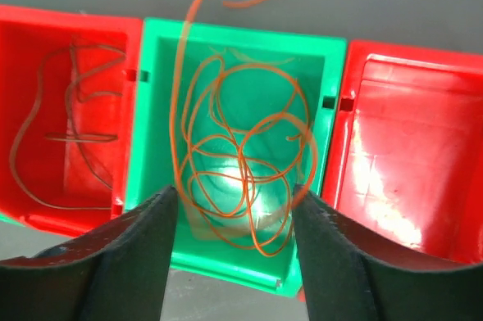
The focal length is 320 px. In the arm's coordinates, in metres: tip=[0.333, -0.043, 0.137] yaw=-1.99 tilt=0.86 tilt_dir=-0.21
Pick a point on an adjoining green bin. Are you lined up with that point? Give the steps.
Adjoining green bin: at (312, 59)
Spot straight below the gripper: (269, 167)
Error right in the image ≈ 0.034 m
Error up in the image ≈ 0.070 m
Image right, in the arm's axes = (cos(yaw), sin(yaw)) = (cos(-1.99), sin(-1.99)) = (-0.407, -0.913)
Image up, in the arm's axes = (-sin(yaw), cos(yaw)) = (0.913, -0.407)
Move = error right × image right + error up × image up = 0.034 × (-0.407, -0.913) + 0.070 × (0.913, -0.407) = (0.050, -0.060) m
Target = tip + move = (0.333, -0.043) + (0.050, -0.060) = (0.383, -0.103) m
Length of the move = √(0.050² + (-0.060)²) = 0.078 m
Lined up (within 0.02 m)? 0.078 ≥ 0.02, so no
